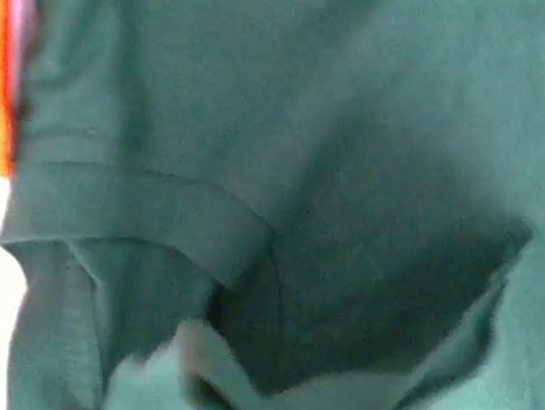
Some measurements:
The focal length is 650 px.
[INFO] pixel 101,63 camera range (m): 0.22
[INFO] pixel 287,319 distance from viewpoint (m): 0.24
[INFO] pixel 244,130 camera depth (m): 0.23
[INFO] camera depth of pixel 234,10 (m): 0.22
